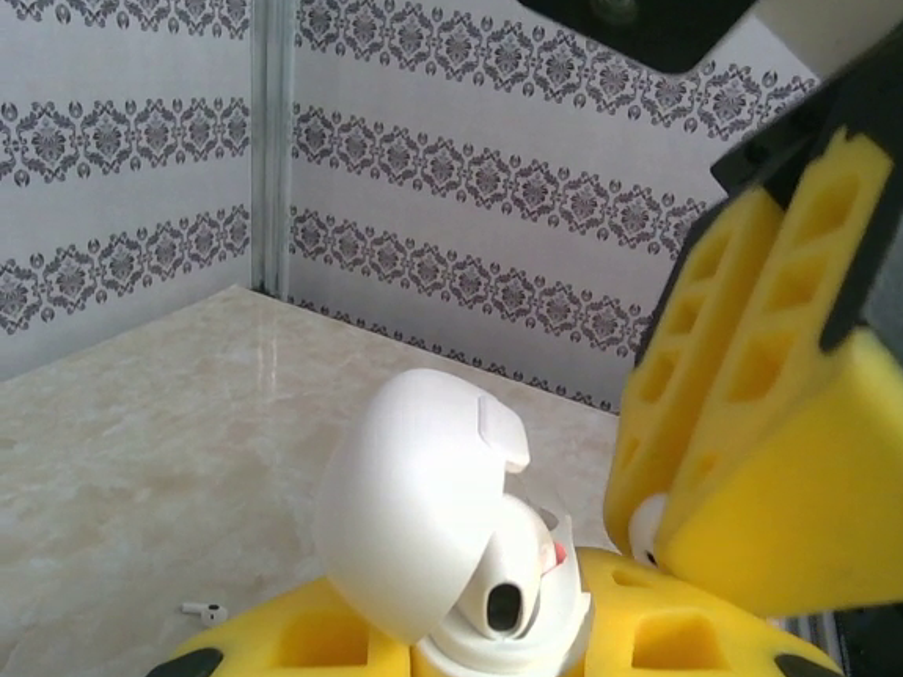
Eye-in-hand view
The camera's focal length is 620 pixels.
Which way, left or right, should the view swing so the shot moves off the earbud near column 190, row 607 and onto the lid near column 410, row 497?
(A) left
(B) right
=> (B)
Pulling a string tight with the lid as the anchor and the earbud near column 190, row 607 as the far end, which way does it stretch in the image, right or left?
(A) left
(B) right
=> (A)
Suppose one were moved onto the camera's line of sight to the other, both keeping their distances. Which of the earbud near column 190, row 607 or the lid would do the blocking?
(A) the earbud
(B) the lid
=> (B)
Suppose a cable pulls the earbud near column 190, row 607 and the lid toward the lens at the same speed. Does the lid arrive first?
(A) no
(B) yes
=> (B)
